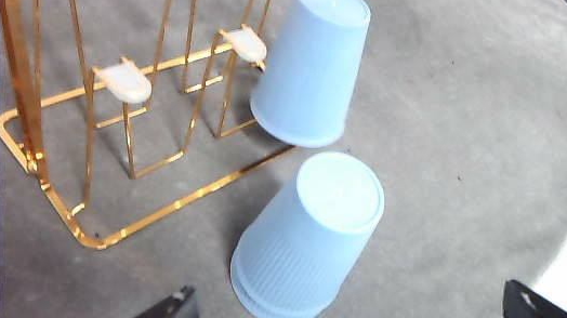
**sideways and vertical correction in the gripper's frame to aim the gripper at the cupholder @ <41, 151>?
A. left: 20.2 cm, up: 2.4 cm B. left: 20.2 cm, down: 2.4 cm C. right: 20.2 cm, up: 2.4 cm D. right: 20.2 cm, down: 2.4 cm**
B

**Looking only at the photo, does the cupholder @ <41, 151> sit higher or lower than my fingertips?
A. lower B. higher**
B

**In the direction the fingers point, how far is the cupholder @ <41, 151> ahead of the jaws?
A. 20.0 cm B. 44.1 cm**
A

